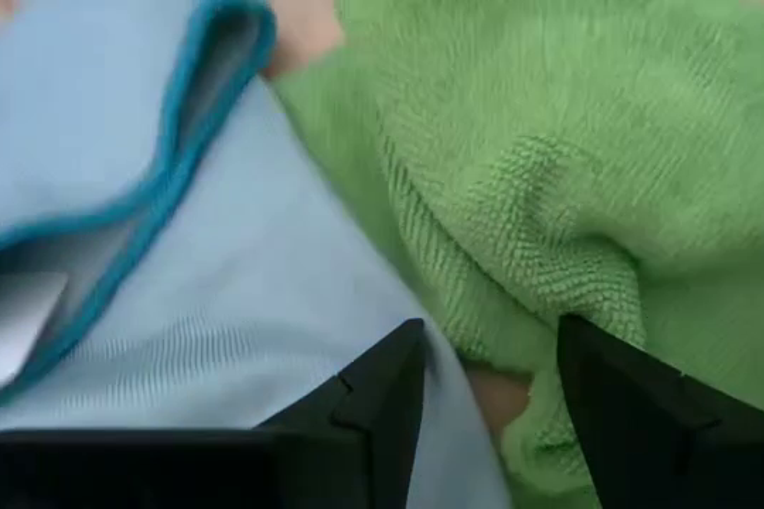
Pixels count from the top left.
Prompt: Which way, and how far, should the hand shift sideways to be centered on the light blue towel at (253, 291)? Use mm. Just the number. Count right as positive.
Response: -62

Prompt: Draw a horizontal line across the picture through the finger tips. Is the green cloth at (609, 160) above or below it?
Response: above

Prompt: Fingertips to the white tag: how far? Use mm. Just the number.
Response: 127

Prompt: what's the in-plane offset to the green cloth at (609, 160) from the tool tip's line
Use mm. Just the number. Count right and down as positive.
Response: [26, -40]

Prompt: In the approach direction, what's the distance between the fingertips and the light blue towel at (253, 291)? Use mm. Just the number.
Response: 15

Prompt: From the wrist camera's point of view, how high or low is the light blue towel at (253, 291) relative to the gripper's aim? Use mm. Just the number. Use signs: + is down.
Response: -4

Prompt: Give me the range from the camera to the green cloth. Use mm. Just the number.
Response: 103

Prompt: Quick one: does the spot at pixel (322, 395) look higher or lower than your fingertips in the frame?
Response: lower

